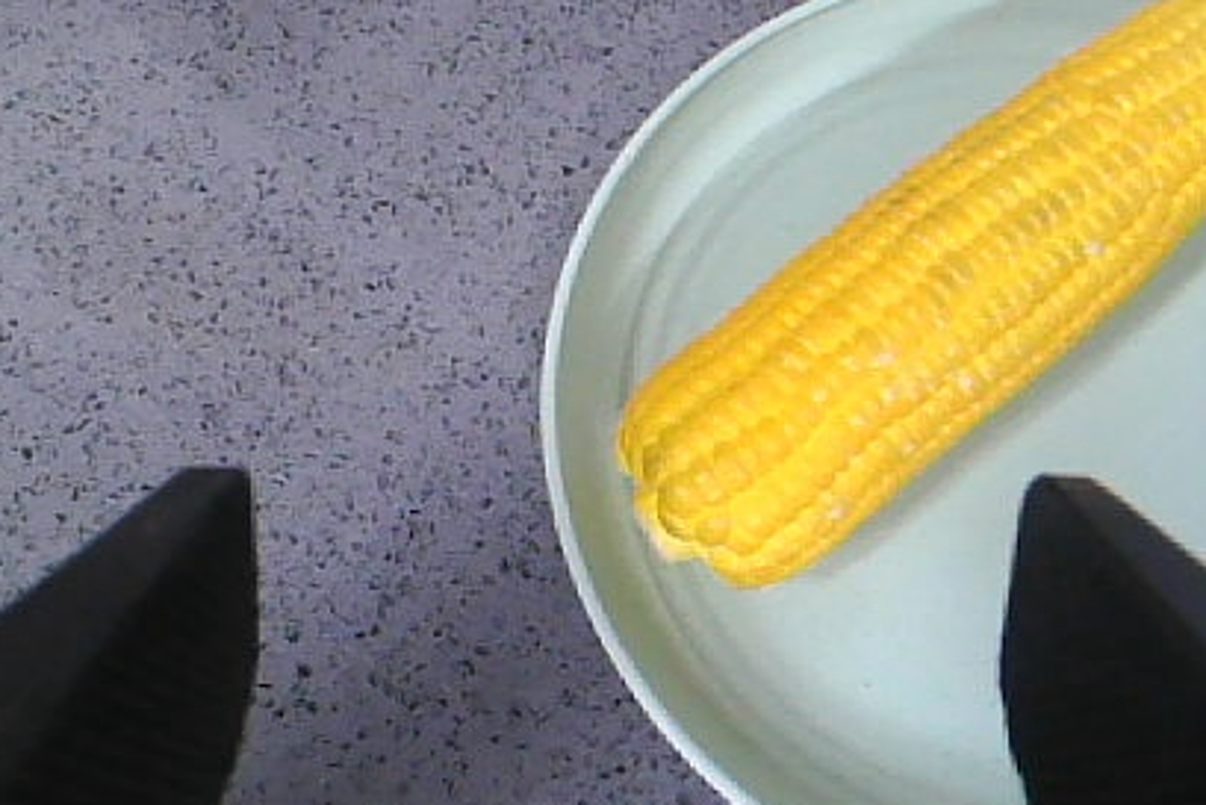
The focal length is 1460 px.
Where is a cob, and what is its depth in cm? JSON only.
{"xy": [776, 434], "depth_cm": 25.2}
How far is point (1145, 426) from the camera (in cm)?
29.5
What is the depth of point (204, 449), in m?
0.320
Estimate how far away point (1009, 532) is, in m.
0.290
